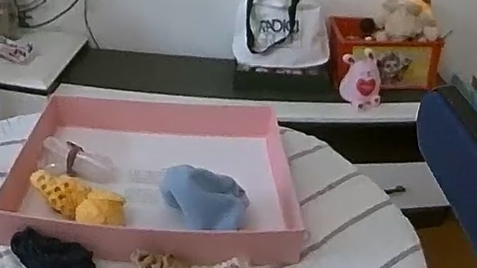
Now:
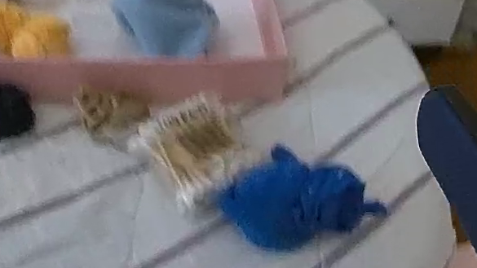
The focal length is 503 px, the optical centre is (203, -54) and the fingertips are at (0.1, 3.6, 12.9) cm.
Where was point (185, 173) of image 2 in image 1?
out of view
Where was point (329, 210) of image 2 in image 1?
out of view
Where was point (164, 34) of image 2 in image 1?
[205, 212]
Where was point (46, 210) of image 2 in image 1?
out of view
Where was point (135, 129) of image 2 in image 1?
out of view
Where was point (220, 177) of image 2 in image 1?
out of view
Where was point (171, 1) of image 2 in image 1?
[211, 185]
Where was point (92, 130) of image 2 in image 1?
out of view
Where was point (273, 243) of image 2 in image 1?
out of view
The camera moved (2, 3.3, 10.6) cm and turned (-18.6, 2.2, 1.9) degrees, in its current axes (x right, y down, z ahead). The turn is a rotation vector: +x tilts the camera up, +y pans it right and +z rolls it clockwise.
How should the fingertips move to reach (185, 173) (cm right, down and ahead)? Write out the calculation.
In image 1: out of view, so can't triangulate
Depth ≈ 28.3 cm
Right of the camera ≈ -1.1 cm
Down from the camera ≈ 13.8 cm
Offset = (right, down, depth) − fingertips = (-1.1, 13.8, 28.3) − (0.1, 3.6, 12.9) = (-1.2, 10.2, 15.4) cm
Would closing now pinch that exact spot? no
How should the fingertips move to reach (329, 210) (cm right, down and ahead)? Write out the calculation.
In image 1: out of view, so can't triangulate
Depth ≈ 24.7 cm
Right of the camera ≈ 7.1 cm
Down from the camera ≈ 14.8 cm
Offset = (right, down, depth) − fingertips = (7.1, 14.8, 24.7) − (0.1, 3.6, 12.9) = (7.0, 11.2, 11.8) cm
Would closing now pinch that exact spot? no
